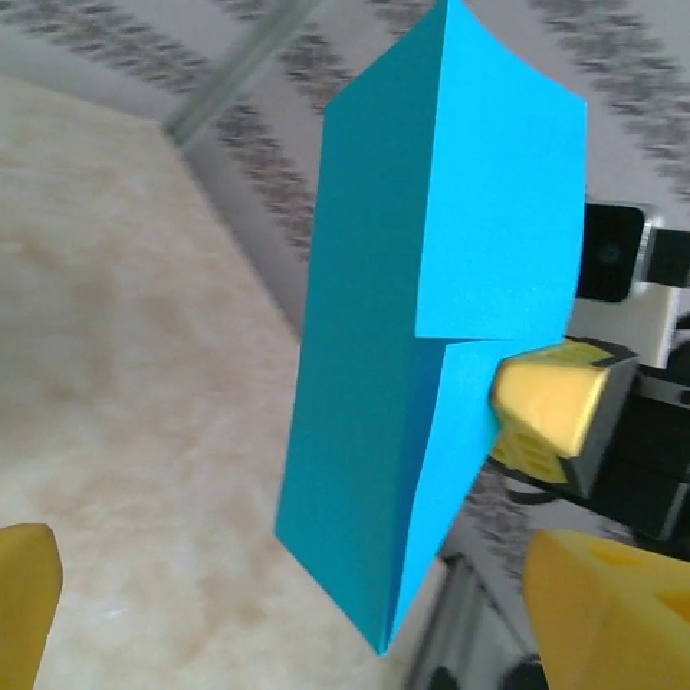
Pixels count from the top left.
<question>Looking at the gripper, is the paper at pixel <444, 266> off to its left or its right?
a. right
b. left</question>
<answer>a.</answer>
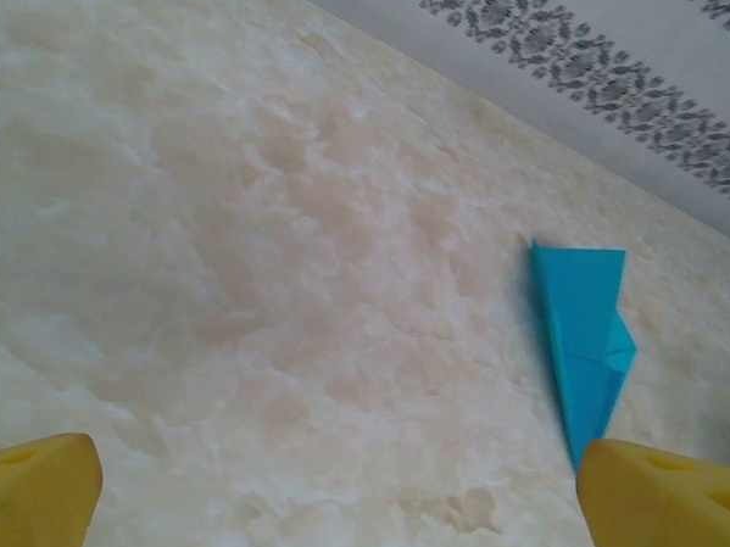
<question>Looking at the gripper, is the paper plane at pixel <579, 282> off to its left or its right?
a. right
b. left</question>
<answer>a.</answer>
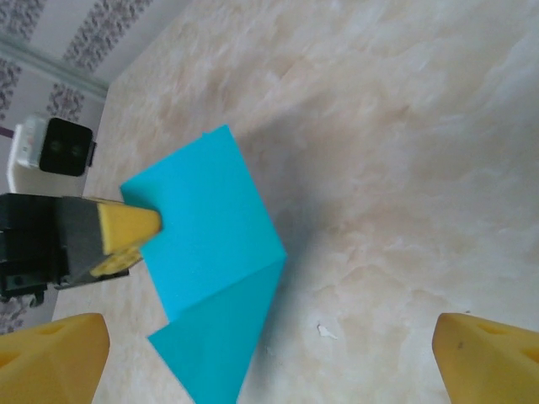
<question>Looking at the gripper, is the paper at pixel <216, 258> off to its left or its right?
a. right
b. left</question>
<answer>b.</answer>
